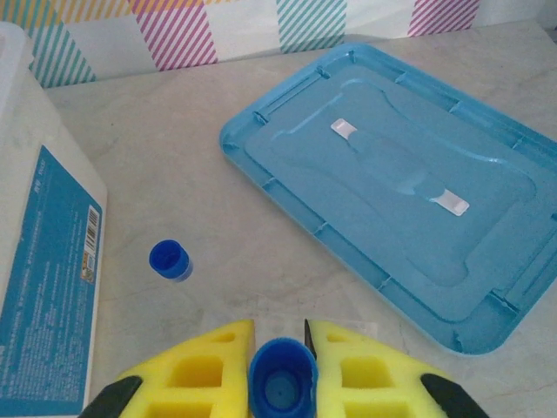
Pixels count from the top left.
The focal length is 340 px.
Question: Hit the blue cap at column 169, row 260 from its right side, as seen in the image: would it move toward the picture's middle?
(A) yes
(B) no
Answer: (B)

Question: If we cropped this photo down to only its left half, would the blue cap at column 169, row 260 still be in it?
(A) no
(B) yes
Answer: (B)

